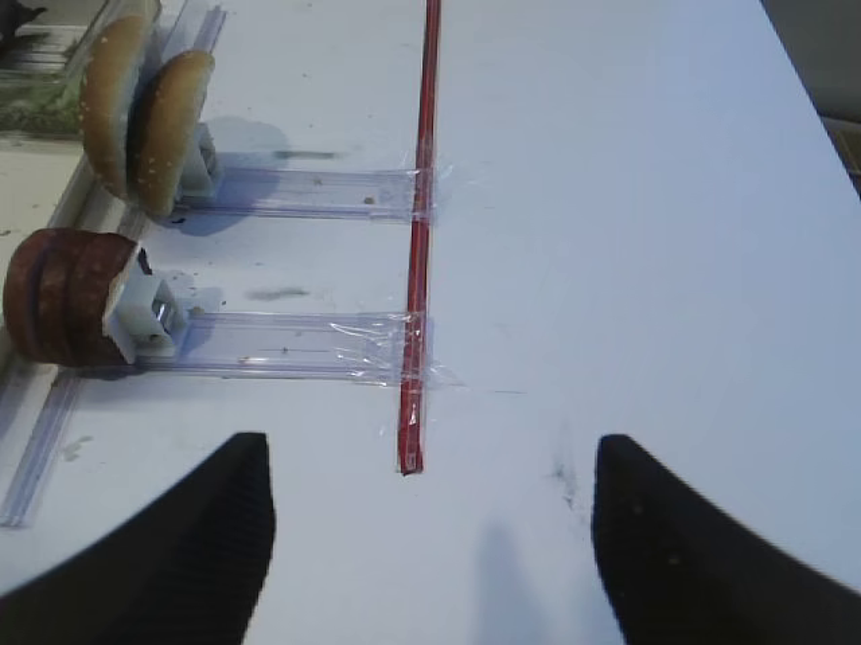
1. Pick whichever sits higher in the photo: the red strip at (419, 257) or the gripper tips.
In the photo, the red strip at (419, 257) appears higher than the gripper tips.
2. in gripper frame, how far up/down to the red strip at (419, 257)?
Move the gripper 1.5in down.
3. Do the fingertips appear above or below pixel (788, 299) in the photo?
The fingertips appear below pixel (788, 299) in the photo.
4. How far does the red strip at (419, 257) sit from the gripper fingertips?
Estimated at 10.3in.
